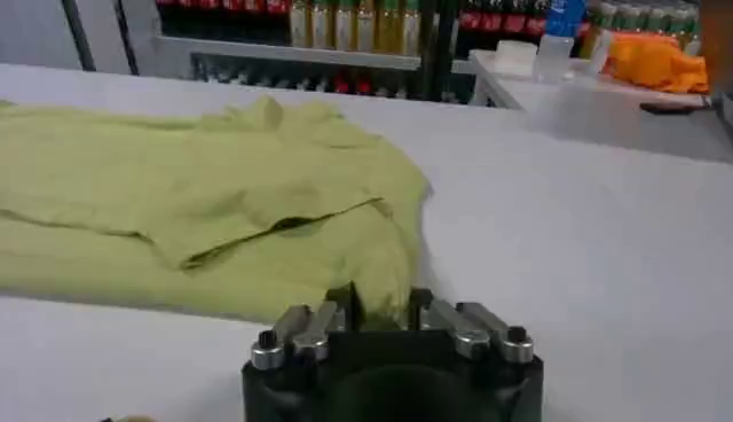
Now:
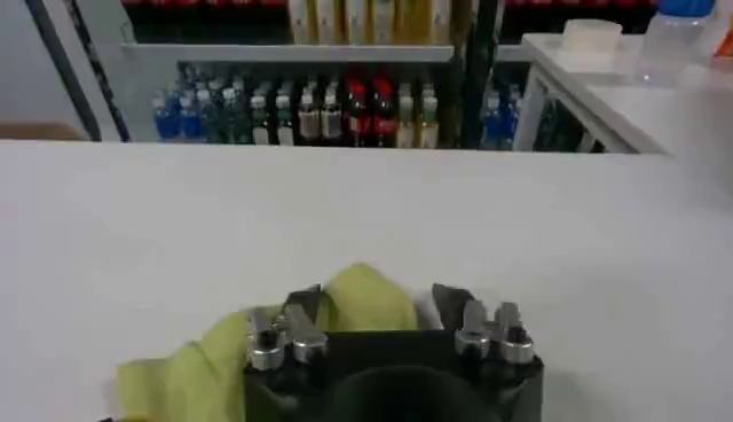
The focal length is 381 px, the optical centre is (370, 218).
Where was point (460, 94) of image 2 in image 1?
[424, 96]
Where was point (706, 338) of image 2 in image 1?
[485, 165]
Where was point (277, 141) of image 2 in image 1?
hidden
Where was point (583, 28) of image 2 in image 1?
[510, 46]
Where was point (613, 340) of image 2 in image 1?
[439, 161]
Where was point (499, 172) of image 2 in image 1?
[412, 109]
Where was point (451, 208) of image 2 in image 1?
[376, 119]
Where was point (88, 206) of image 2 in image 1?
[157, 103]
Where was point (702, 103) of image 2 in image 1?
[570, 94]
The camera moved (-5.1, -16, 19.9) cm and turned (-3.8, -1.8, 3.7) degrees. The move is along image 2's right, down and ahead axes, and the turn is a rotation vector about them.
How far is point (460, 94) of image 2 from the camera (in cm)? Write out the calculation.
Match in image 1: (424, 96)
Lens distortion: small
Without the rotation = (424, 96) rotated by (3.8, 1.8, -3.7) degrees = (429, 63)
Shift in x = 429 - 460 = -31 px
Pixels from centre = 429 - 370 = 59 px
Depth = (focal length * move right - pixels from centre * move ahead) / shift = (381 * (-5.1) - 59 * 19.9) / (-31) = (-1943.1 - 1174.1) / (-31) = -3117.2 / (-31) = 100.6 cm
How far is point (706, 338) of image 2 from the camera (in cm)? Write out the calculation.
Match in image 1: (485, 165)
Lens distortion: small
Without the rotation = (485, 165) rotated by (3.8, 1.8, -3.7) degrees = (495, 130)
Shift in x = 495 - 706 = -211 px
Pixels from centre = 495 - 370 = 125 px
Depth = (focal length * move right - pixels from centre * move ahead) / shift = (381 * (-5.1) - 125 * 19.9) / (-211) = (-1943.1 - 2487.5) / (-211) = -4430.6 / (-211) = 21.0 cm
